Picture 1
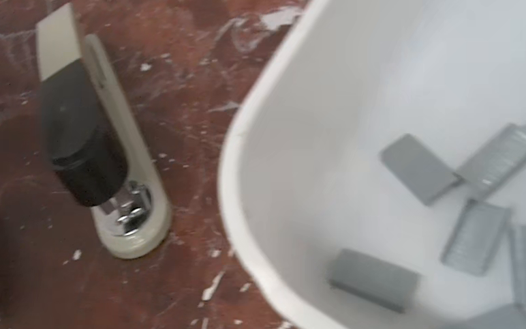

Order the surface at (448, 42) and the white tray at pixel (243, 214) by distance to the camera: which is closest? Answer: The white tray at pixel (243, 214)
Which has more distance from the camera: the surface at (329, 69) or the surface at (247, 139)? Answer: The surface at (329, 69)
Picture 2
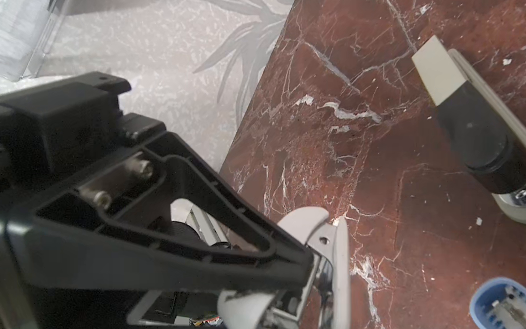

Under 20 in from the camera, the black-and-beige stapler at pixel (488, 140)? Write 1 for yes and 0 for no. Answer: 1
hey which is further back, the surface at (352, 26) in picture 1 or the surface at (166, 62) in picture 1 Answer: The surface at (166, 62) in picture 1
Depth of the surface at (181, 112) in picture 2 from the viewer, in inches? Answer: 27 in
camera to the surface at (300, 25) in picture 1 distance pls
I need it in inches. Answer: 6 in
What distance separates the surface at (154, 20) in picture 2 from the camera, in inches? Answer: 25 in
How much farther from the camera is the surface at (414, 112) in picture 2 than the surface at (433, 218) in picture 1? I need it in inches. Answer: 4 in
